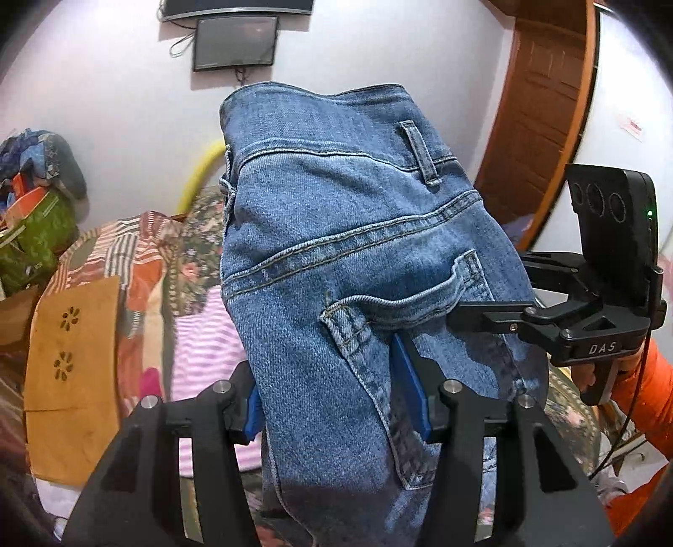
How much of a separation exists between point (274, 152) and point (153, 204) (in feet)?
4.966

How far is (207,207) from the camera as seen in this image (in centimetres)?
65.3

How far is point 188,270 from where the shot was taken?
51.2 centimetres

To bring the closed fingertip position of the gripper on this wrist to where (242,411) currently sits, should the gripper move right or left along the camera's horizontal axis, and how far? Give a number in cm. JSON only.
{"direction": "left", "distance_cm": 2.8}

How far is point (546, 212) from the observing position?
1.066 metres

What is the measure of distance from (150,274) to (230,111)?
0.707m

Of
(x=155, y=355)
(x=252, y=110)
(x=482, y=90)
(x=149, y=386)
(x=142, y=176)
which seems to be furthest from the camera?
(x=482, y=90)

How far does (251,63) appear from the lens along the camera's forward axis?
34.52 inches

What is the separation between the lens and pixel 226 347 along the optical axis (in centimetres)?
33.7

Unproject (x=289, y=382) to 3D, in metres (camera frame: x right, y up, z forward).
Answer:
(-0.015, -0.035, 0.076)

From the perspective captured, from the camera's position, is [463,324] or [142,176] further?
[142,176]

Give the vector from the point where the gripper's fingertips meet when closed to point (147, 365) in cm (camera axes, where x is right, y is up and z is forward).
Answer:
(-34.9, -13.7, 22.7)

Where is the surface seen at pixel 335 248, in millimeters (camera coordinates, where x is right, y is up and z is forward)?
(-1, 8, 92)

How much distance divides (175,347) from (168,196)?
47.95 inches

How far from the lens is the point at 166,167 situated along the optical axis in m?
1.084

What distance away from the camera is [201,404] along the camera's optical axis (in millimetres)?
63

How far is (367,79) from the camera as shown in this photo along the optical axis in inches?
48.64

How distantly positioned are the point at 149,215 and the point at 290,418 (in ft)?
2.987

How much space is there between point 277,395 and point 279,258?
4.5 centimetres

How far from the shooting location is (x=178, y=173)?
114.4 centimetres

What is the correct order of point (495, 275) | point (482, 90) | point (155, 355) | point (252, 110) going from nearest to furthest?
point (252, 110) → point (495, 275) → point (155, 355) → point (482, 90)

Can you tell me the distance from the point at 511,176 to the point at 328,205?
2344 millimetres

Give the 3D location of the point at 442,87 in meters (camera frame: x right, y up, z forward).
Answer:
(0.770, 1.354, 1.430)

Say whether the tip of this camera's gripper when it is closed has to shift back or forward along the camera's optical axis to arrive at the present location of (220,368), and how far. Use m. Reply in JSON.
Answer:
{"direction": "forward", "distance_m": 0.179}

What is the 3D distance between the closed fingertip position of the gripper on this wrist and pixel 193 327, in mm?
334
